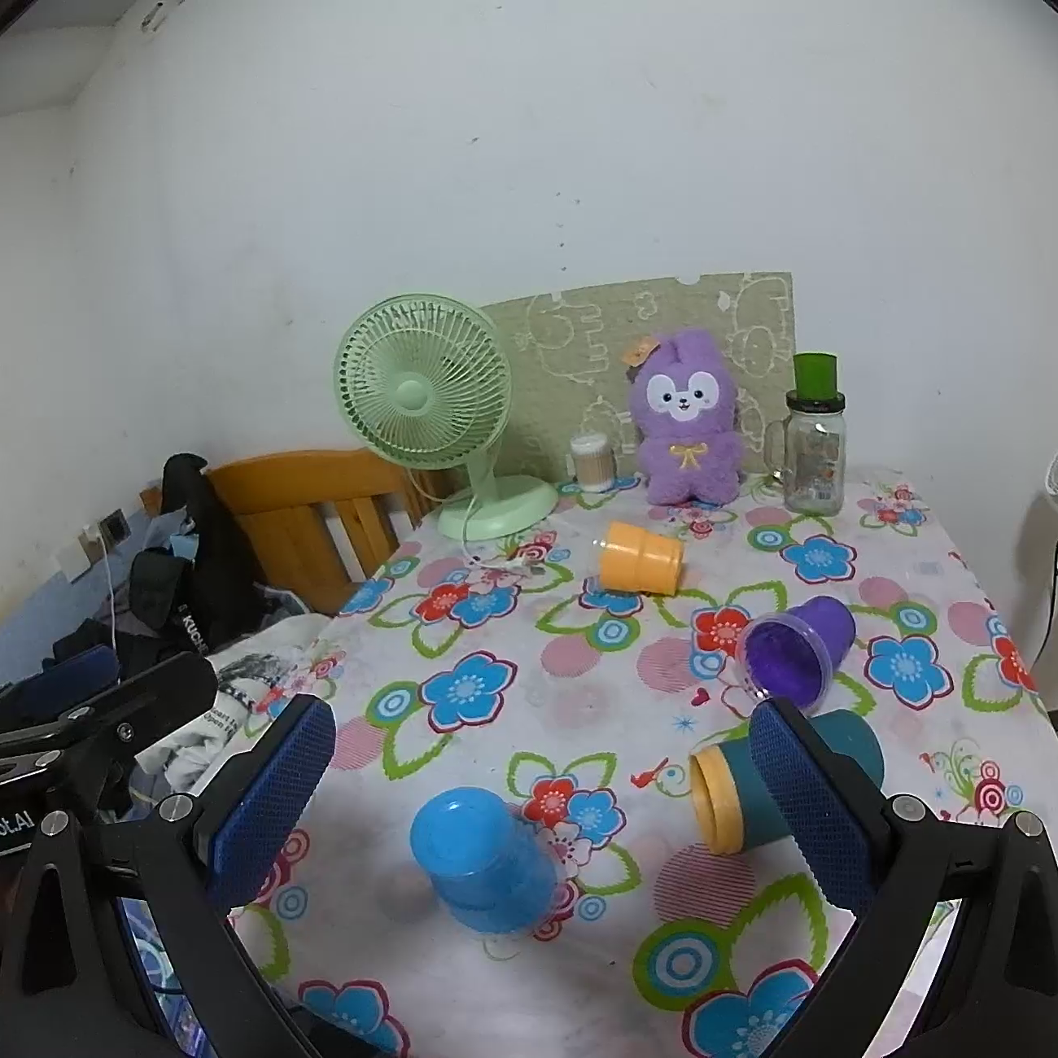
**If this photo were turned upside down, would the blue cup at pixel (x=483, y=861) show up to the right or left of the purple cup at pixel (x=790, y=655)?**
right

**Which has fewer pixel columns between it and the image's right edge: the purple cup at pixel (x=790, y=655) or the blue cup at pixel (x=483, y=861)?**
the purple cup

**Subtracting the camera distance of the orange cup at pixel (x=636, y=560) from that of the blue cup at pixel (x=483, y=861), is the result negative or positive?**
negative

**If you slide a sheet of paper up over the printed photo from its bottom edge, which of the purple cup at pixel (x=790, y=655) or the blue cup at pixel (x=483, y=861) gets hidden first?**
the blue cup

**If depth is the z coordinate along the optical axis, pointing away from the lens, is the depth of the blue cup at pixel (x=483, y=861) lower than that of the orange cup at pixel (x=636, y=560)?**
yes

